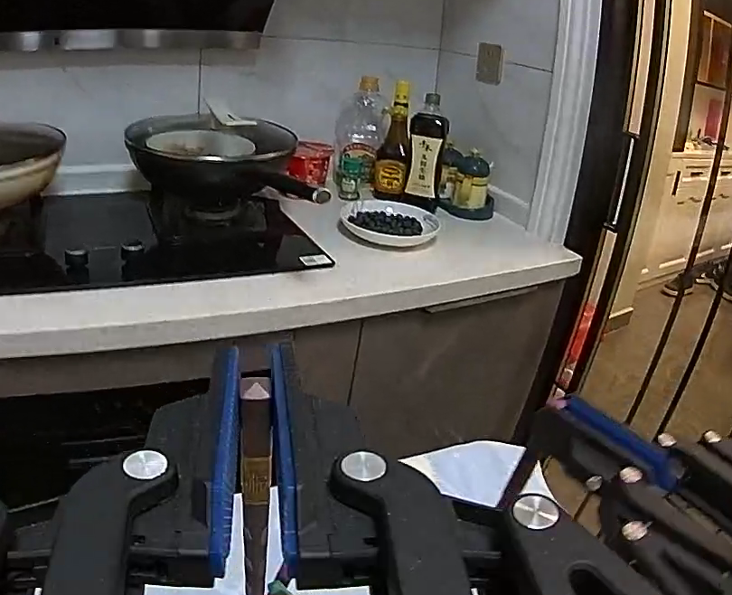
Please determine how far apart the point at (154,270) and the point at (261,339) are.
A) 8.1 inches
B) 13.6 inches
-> A) 8.1 inches
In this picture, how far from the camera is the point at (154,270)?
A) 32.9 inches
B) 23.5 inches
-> A) 32.9 inches
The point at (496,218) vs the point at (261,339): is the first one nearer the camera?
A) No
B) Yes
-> A) No
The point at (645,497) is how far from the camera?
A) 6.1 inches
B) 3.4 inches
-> A) 6.1 inches
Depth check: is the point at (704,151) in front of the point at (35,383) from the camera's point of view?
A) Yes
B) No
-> B) No
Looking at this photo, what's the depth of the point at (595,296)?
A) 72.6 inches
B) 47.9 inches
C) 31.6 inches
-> B) 47.9 inches
